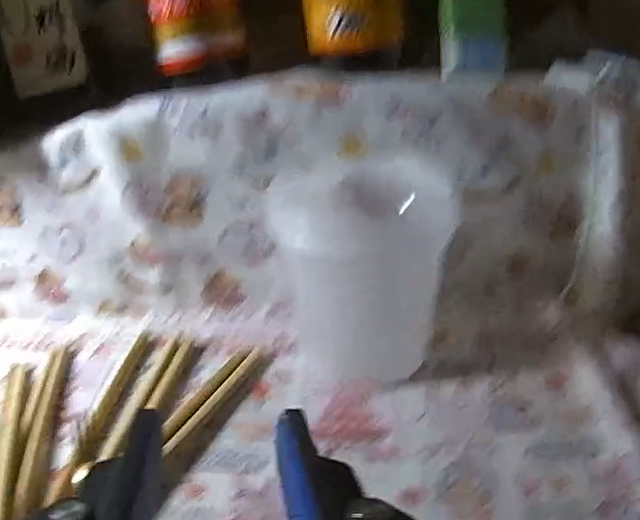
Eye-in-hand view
Of the point at (385, 103) and the printed cloth near (491, 475), the more distant from the viewpoint is the point at (385, 103).
Between the point at (418, 487) and the point at (477, 208), the object deeper in the scene is the point at (477, 208).
The distance separating the printed cloth near (491, 475) and the point at (418, 487) is roughly four centimetres.
The z-distance from the camera to the point at (45, 238) is twenty-nine centimetres.
